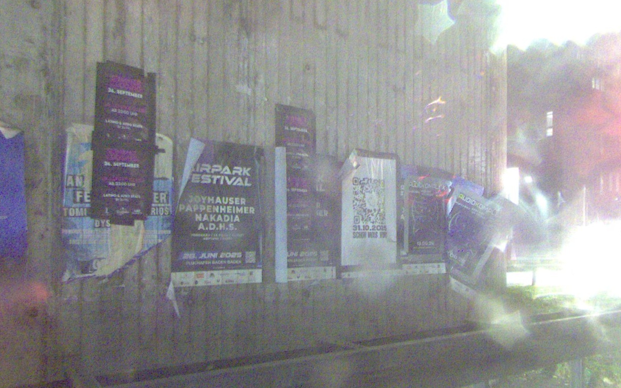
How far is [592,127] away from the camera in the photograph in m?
48.2

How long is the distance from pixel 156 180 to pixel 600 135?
5496 cm

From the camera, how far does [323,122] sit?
133 inches

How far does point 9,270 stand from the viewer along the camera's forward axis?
2162 mm

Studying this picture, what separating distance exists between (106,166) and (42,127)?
1.15ft

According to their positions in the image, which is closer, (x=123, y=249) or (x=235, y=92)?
(x=123, y=249)

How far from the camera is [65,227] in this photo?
2303mm

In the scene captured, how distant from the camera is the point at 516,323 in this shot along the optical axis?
702cm

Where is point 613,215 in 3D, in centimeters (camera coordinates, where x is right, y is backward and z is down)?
(3065, -5026, 225)

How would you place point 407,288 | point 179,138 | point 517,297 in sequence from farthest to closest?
point 517,297 → point 407,288 → point 179,138

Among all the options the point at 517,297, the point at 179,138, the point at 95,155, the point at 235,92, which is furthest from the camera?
the point at 517,297

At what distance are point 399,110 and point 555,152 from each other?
46581mm

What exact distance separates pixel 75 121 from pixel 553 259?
13886 mm

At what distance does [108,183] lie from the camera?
8.02ft

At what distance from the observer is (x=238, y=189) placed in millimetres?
2903

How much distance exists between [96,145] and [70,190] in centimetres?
26

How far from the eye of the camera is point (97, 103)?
244 centimetres

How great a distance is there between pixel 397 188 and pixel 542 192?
4686 centimetres

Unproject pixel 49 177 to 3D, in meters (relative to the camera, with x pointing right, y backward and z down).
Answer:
(-1.31, -2.28, -0.08)

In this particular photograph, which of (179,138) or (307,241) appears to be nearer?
(179,138)

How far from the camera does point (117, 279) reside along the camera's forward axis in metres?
2.42

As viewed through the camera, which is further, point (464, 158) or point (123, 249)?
point (464, 158)

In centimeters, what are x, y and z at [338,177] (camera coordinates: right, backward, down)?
(19, -343, -11)
